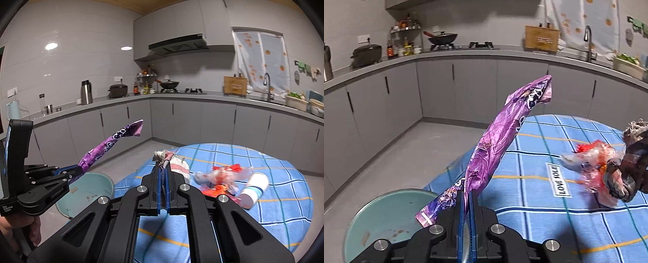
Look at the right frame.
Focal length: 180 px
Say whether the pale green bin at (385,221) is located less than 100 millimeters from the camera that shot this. No.
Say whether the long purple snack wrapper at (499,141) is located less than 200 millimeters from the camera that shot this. Yes.
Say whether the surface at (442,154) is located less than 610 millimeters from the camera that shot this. No.
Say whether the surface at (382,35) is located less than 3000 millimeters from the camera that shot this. Yes.
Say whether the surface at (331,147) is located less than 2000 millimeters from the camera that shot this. Yes.
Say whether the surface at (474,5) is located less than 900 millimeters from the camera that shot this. No.
